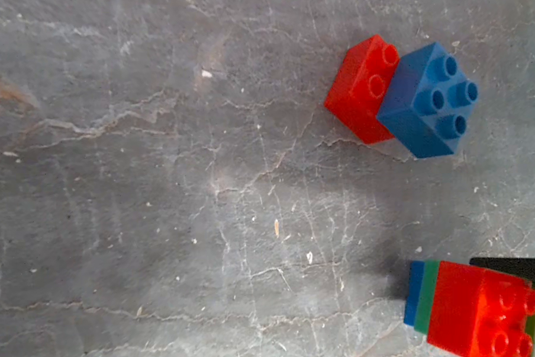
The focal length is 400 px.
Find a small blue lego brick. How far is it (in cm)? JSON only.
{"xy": [430, 95], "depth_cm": 15.6}
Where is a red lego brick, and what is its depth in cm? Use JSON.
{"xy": [371, 60], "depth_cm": 17.3}
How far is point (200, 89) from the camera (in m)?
0.157
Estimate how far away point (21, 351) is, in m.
0.129
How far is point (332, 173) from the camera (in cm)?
18.7
